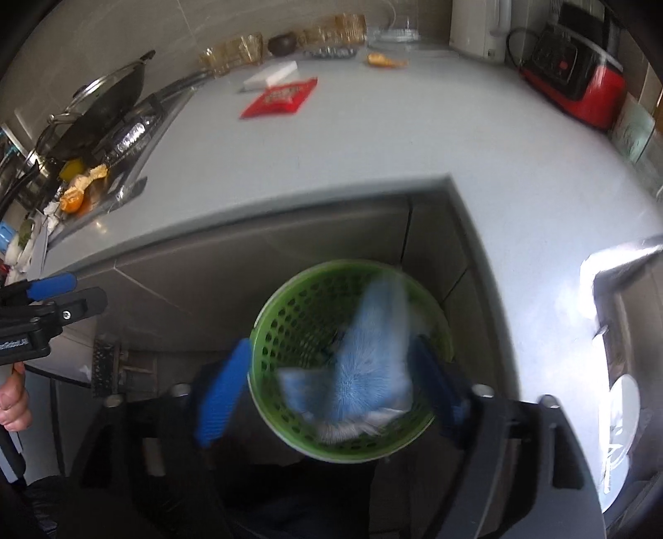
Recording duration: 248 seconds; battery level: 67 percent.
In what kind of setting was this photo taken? The photo was taken in a kitchen with a pale countertop.
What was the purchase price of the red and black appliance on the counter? The photo does not show the price of the appliance, so it cannot be determined.
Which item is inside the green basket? A blurred, light blue item
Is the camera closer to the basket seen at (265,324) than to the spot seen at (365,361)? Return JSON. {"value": false}
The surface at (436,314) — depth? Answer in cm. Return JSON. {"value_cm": 30.7}
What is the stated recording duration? 248 seconds
